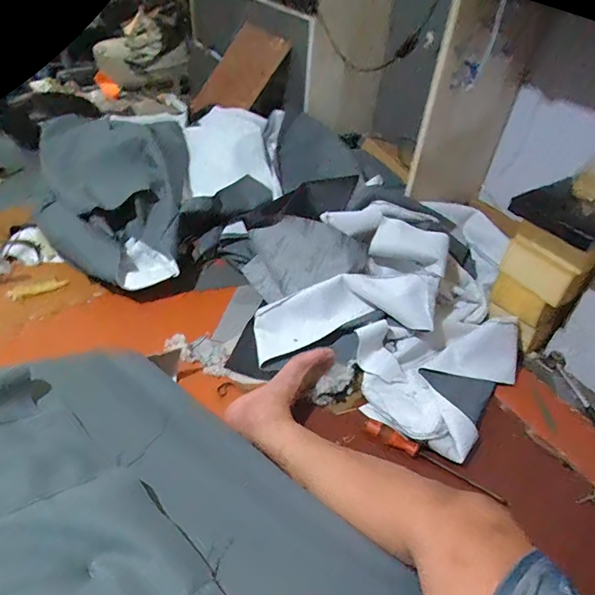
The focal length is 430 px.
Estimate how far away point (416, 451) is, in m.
0.761
